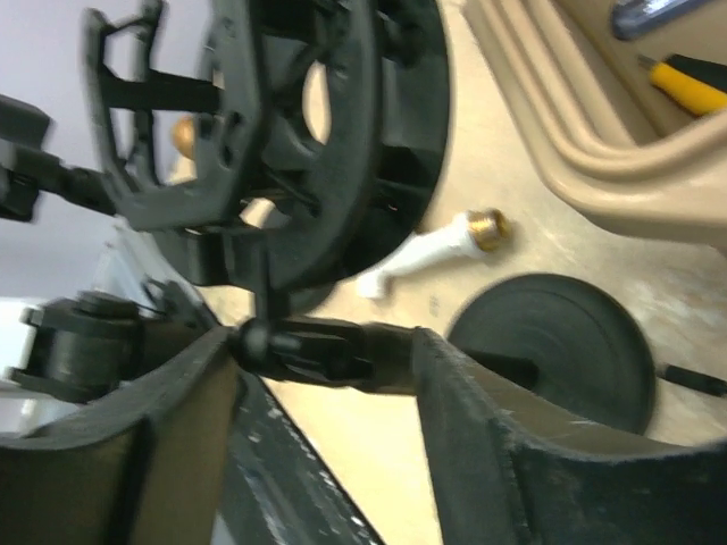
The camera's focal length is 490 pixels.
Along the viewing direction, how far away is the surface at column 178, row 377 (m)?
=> 0.099 metres
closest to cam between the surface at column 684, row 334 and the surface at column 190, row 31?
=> The surface at column 684, row 334
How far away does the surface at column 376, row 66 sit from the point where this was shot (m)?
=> 0.097 metres
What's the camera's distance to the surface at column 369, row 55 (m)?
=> 0.097 metres
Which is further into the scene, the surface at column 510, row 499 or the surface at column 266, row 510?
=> The surface at column 266, row 510
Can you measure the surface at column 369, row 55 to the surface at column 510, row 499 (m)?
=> 0.082 metres
